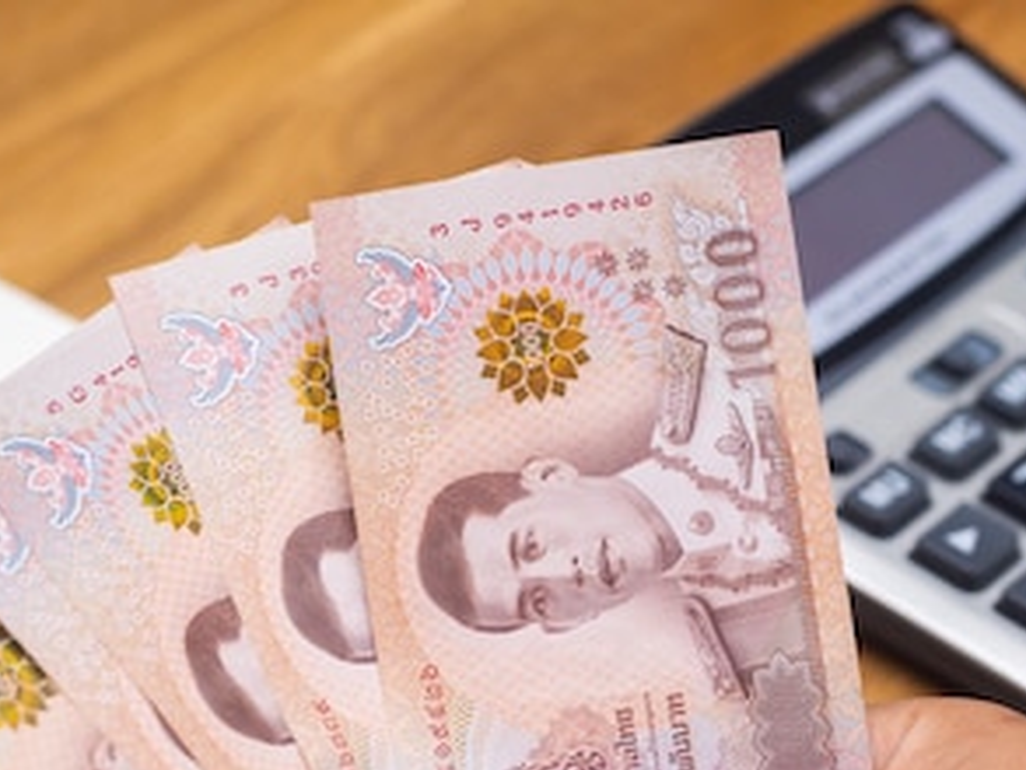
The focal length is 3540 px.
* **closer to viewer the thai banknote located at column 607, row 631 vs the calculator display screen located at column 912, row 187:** the thai banknote
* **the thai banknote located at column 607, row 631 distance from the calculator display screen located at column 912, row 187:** 18.4 centimetres
